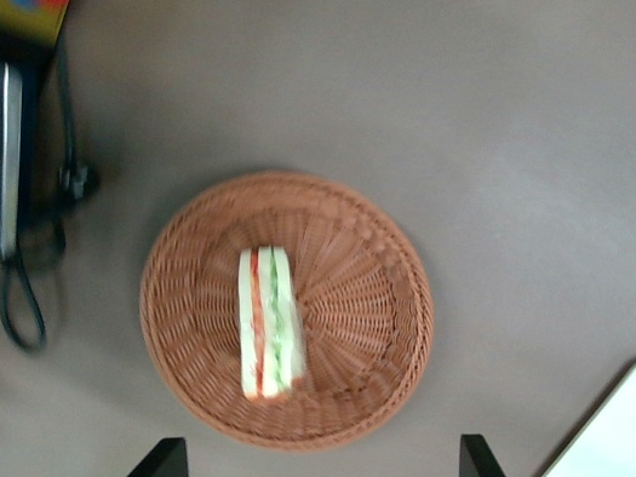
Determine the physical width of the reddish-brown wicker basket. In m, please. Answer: 0.291m.
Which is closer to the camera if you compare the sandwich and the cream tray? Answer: The sandwich.
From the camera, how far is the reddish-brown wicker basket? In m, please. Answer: 0.524m.
